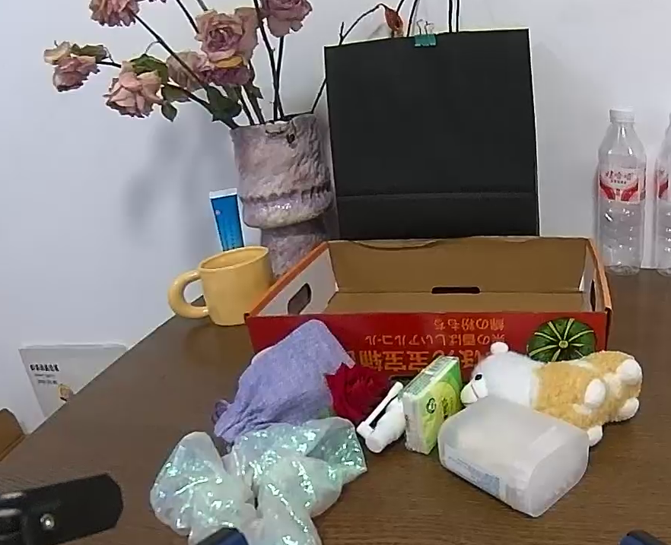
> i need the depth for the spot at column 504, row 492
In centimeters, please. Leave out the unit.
32.1
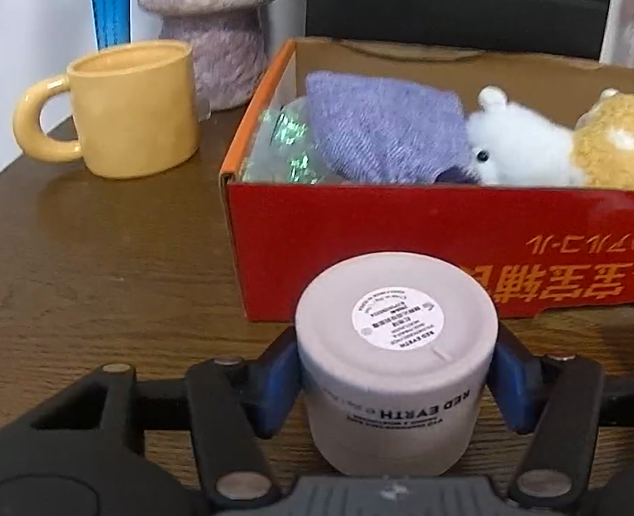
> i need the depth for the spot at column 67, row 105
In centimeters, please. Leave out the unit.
57.3
